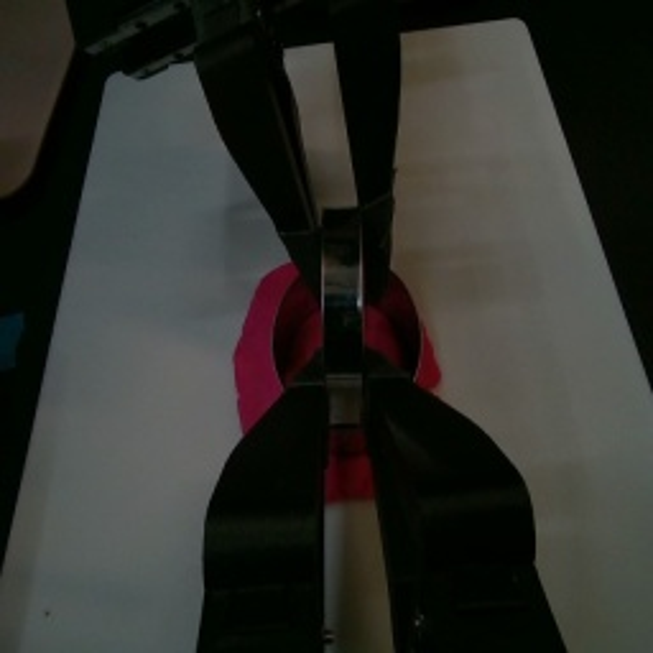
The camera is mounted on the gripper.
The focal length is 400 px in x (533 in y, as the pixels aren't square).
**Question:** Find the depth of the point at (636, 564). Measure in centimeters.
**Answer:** About 13.0 centimetres.

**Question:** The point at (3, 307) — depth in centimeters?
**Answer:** About 16.3 centimetres.

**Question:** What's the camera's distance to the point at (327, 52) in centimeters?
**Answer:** About 19.3 centimetres.

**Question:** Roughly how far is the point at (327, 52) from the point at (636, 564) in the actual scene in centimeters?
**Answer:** About 20.0 centimetres.

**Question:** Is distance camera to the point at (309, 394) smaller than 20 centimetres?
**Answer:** Yes.

